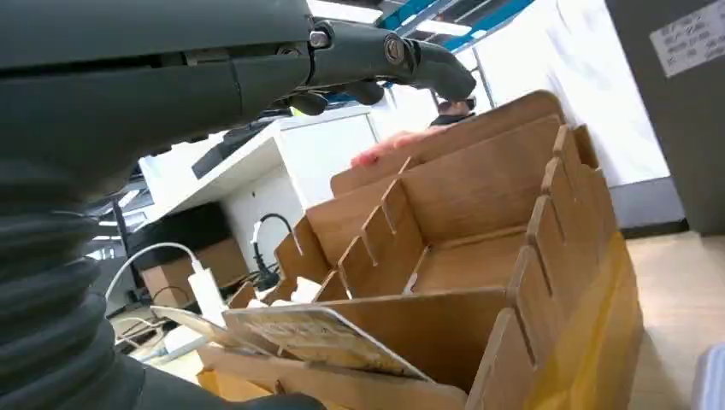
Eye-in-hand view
Prompt: Please tell me the depth of the point at x=391, y=393 as seen from the camera. Tell me briefly.
Response: Approximately 10.7 cm.

Prompt: How far does the camera sit from the card at pixel x=321, y=336? Tell me briefly.
Response: It's roughly 10.7 cm from the lens.

Prompt: what depth is the point at x=367, y=320 at
Tell me briefly.
Response: Estimated at 14.5 cm.

Prompt: Between the point at x=294, y=310 and the point at x=178, y=199, how much farther out is the latter? Tell me briefly.
Response: Around 72.5 cm, I think.

Prompt: Estimate the true distance between the point at x=178, y=199 and the card at pixel x=321, y=336. Tell me briefly.
Response: That's roughly 82.8 cm.

